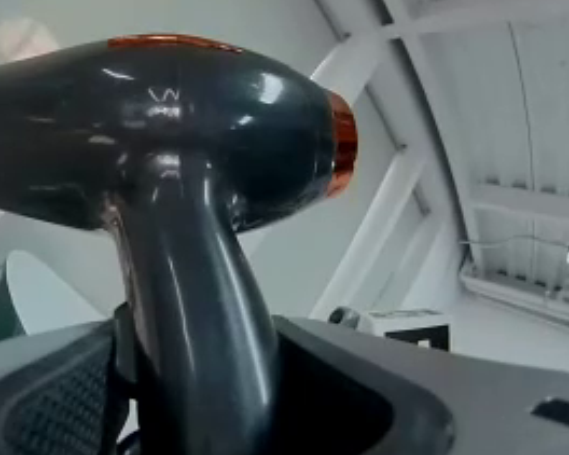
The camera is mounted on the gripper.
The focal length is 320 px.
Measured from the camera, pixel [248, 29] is 141 centimeters away.
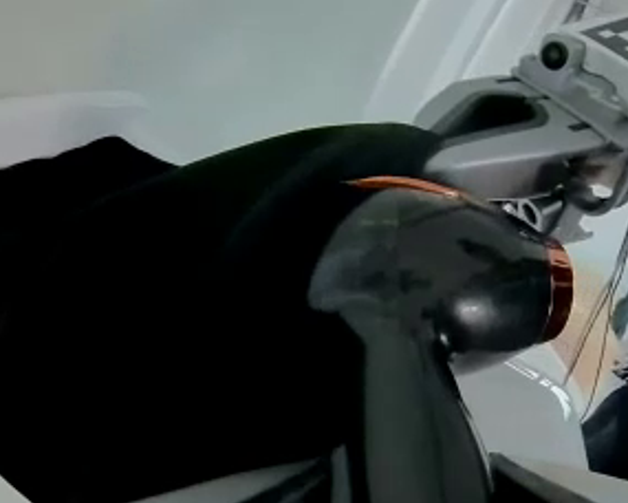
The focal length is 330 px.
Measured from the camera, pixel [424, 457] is 8 centimeters away.
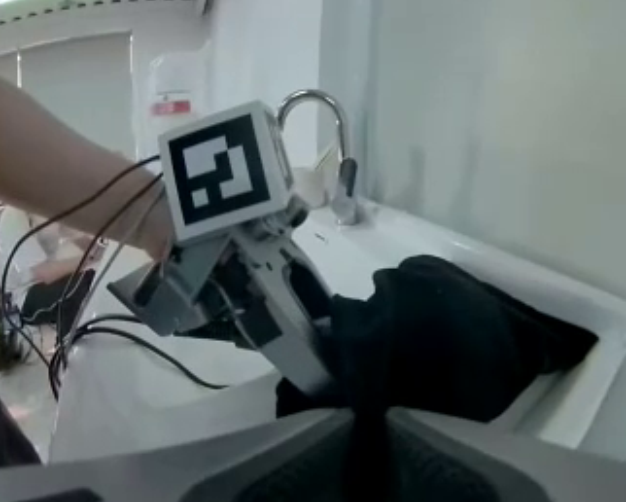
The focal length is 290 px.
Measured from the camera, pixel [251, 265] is 17 centimeters away.
